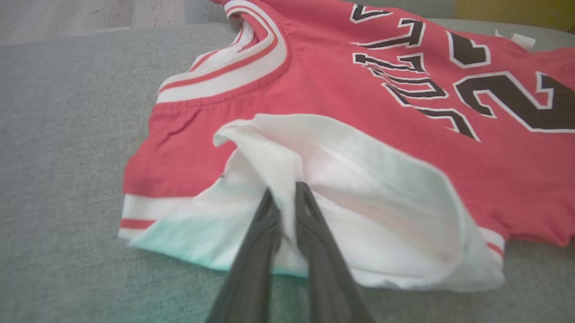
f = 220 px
[request] What's the camera depth reading for pixel (476, 18) in mm?
[reply] About 476mm.
[request] What's the camera depth reading for pixel (509, 140) in mm?
[reply] About 136mm.
[request] What's the camera depth reading for pixel (310, 195) in mm?
[reply] About 87mm.
[request] What's the camera depth reading for pixel (475, 88) in mm?
[reply] About 160mm.
